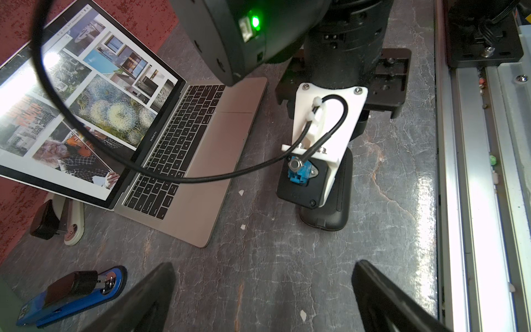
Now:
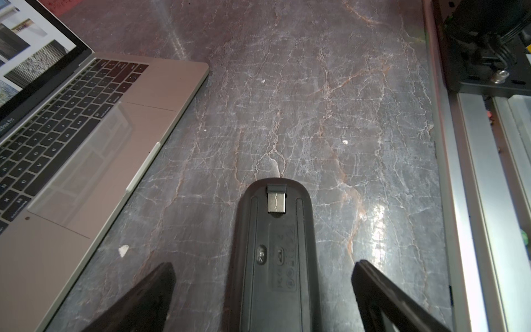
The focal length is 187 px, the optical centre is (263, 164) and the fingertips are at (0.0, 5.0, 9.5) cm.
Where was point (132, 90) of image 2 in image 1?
[220, 103]
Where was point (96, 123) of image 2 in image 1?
[205, 127]
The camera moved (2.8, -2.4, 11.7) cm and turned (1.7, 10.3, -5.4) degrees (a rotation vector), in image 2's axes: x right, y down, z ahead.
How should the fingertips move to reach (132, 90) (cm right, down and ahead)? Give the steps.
In image 1: (220, 103)
Lens distortion: small
With the camera's turn undone = (220, 103) rotated by (-1.7, -10.3, 5.4) degrees = (189, 100)
Shift in x = 189 − 132 = 57 px
Pixels from centre = 189 − 263 = -74 px
Depth = (focal length × move right − pixels from centre × move ahead) ÷ shift = (187 × 2.8 − (-74) × 11.7) ÷ 57 = (523.6 − (-865.8)) ÷ 57 = 1389.4 ÷ 57 = 24.4 cm
Right of the camera ≈ -17.2 cm
Down from the camera ≈ -9.1 cm
Offset = (right, down, depth) − fingertips = (-17.2, -9.1, 24.4) − (0.0, 5.0, 9.5) = (-17.2, -14.1, 14.9) cm
Between the fingers? no
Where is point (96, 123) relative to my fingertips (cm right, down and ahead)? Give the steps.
In image 1: (205, 127)
Lens distortion: small
With the camera's turn undone = (205, 127) rotated by (-1.7, -10.3, 5.4) degrees = (170, 123)
Shift in x = 170 − 96 = 74 px
Pixels from centre = 170 − 263 = -93 px
Depth = (focal length × move right − pixels from centre × move ahead) ÷ shift = (187 × 2.8 − (-93) × 11.7) ÷ 74 = (523.6 − (-1088.1)) ÷ 74 = 1611.7 ÷ 74 = 21.8 cm
Right of the camera ≈ -19.5 cm
Down from the camera ≈ -4.5 cm
Offset = (right, down, depth) − fingertips = (-19.5, -4.5, 21.8) − (0.0, 5.0, 9.5) = (-19.5, -9.5, 12.3) cm
Between the fingers? no
